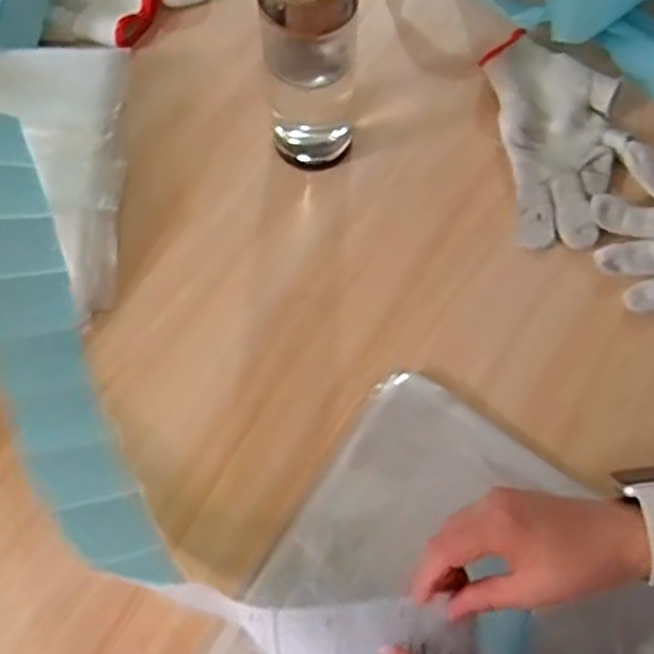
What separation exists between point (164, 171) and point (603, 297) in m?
0.351

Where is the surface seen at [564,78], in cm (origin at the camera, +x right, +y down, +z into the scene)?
(19.6, -20.5, 61.9)

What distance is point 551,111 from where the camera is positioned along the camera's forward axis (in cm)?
62.2

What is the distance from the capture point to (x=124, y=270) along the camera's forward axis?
0.583 m

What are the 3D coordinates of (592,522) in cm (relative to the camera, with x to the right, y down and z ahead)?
(14.5, 10.5, 42.0)

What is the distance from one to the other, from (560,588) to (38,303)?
0.385 metres

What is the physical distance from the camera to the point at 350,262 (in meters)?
0.592

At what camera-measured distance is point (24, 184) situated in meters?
0.560

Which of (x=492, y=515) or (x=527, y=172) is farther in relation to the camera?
(x=527, y=172)

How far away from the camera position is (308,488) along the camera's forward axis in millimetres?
531

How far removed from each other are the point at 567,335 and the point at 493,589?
0.210m

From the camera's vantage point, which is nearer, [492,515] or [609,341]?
[492,515]

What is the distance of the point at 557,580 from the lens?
414mm

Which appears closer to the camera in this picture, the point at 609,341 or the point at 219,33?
the point at 609,341

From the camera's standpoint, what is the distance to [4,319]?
52.8 cm

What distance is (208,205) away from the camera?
0.606 metres

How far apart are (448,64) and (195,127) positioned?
22.1cm

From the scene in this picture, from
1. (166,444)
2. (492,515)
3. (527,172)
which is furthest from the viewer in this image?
(527,172)

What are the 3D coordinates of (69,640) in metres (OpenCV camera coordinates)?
(-0.159, 0.194, 0.492)

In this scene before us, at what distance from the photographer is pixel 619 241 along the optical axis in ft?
1.921

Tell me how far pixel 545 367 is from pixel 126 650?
1.101ft

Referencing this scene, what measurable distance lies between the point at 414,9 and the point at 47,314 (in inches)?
15.84

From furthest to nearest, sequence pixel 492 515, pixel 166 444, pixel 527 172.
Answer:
pixel 527 172 → pixel 166 444 → pixel 492 515
